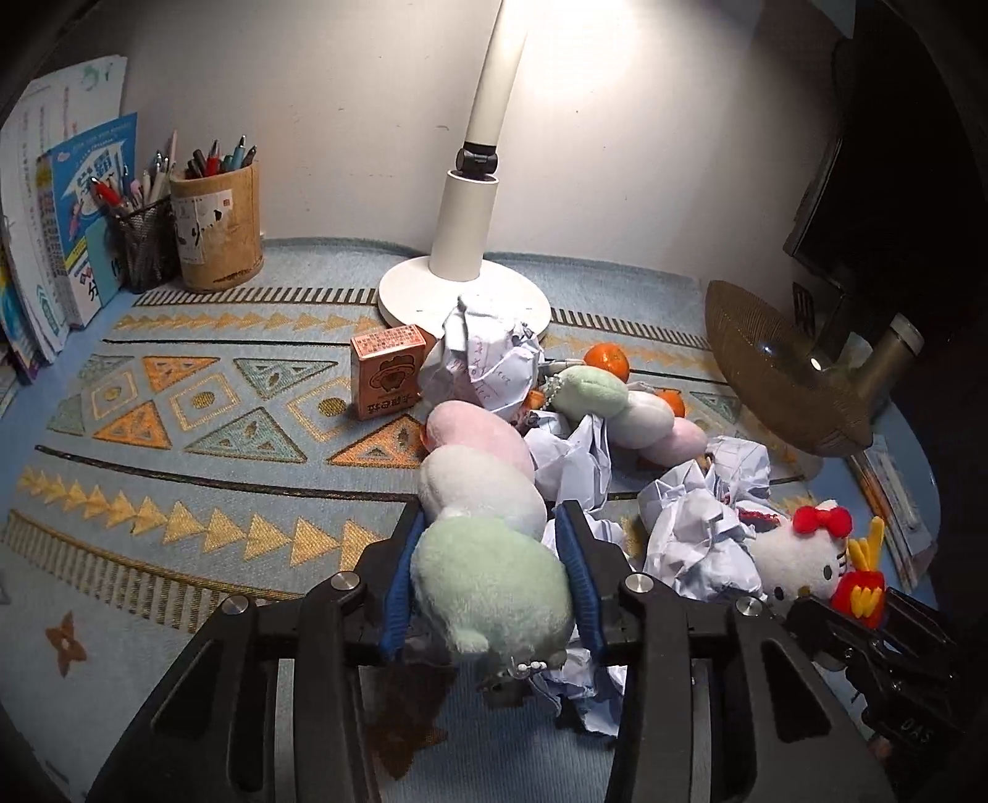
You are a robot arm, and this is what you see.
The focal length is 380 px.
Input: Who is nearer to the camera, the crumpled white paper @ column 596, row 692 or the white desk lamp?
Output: crumpled white paper
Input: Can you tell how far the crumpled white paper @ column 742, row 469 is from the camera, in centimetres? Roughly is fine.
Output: 24
